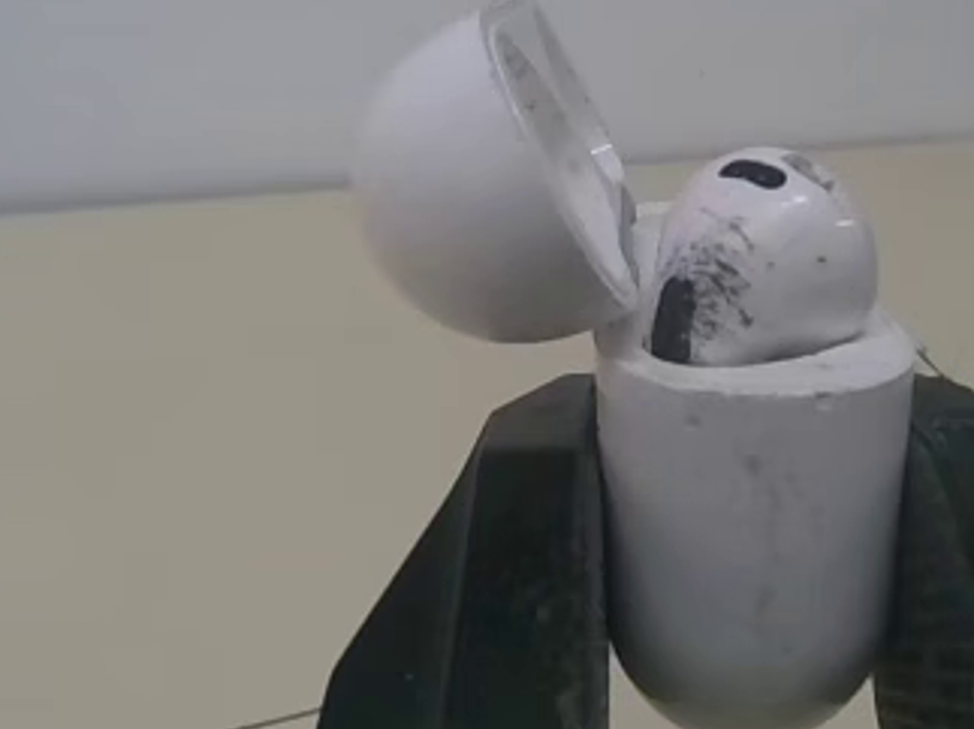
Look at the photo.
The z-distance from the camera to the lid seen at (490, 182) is 6.6 centimeters.
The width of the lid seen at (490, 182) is 1.7 centimeters.
